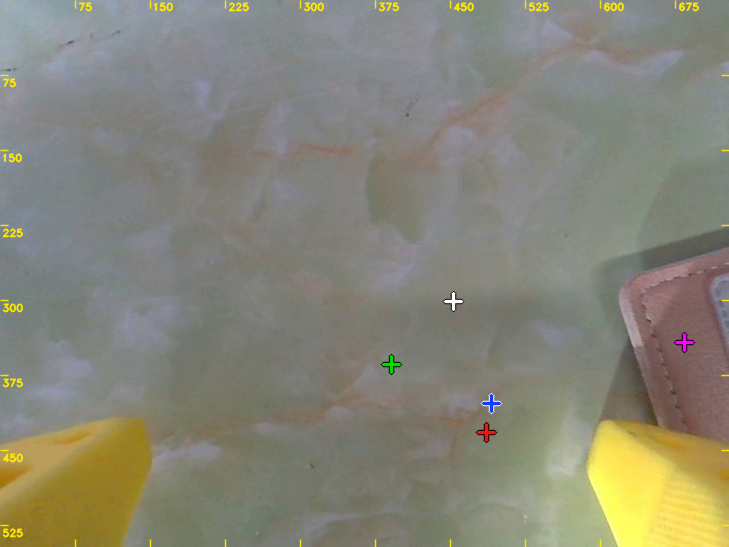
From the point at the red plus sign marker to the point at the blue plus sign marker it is 0.006m.
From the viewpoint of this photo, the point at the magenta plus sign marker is 0.094m away.
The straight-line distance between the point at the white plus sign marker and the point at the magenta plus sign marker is 0.049m.
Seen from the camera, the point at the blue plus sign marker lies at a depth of 0.095m.
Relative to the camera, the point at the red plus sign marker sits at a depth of 0.095m.
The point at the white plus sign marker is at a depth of 0.097m.
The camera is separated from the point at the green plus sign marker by 0.097m.
